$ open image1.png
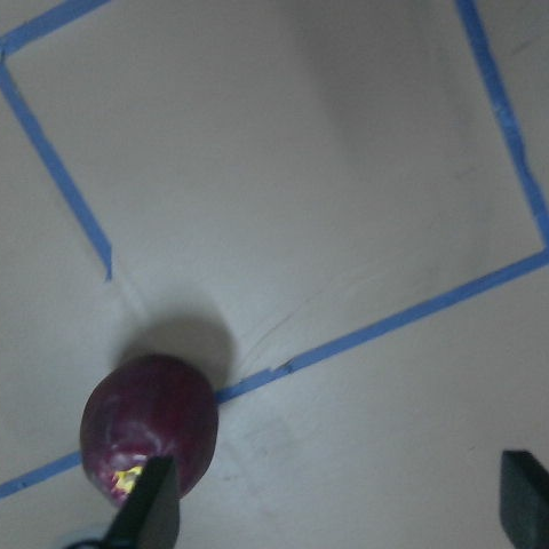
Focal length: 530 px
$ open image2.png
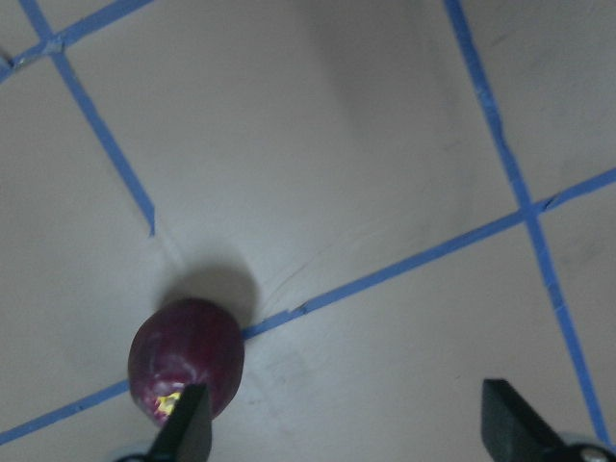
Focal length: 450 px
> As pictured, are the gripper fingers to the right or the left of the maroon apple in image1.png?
right
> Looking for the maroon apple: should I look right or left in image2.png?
left
